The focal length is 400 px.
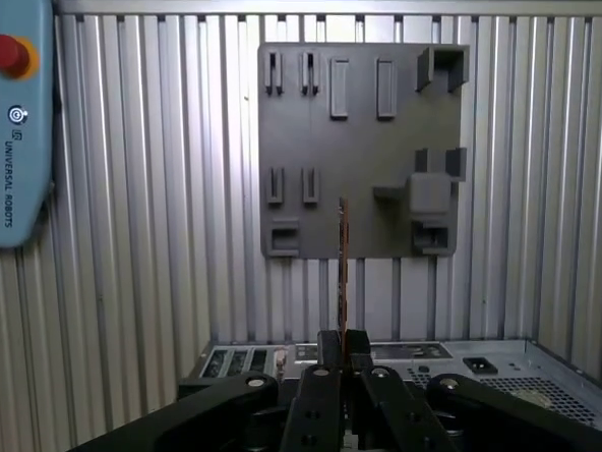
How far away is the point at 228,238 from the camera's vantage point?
16.58 inches

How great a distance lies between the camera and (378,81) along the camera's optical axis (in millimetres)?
396

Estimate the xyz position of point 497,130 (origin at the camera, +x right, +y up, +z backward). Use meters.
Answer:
(0.205, 0.099, -0.415)

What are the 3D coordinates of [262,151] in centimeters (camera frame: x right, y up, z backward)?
(-3.8, 7.4, -40.4)

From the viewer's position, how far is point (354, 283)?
0.427 m

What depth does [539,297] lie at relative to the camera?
43.1 cm

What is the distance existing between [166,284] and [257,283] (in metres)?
0.096

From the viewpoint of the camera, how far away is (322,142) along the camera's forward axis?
0.405m

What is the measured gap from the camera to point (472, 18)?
409 mm

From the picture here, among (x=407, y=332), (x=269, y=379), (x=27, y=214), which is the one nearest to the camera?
(x=269, y=379)

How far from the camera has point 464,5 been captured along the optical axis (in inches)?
15.90

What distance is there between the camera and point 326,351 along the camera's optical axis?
143 millimetres

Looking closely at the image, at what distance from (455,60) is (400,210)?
152 mm

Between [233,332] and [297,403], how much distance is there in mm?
348

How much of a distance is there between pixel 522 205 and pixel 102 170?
1.443 ft

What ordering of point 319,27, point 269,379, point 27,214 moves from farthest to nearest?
point 319,27, point 27,214, point 269,379

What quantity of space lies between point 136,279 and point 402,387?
1.227 ft

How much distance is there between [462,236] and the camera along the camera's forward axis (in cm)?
42.5

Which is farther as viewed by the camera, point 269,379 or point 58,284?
point 58,284

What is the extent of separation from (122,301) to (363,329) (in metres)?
0.258

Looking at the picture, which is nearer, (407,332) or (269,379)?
(269,379)

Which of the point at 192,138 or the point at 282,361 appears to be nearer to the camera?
the point at 282,361

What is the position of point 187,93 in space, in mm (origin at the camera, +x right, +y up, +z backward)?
(-114, 133, -408)
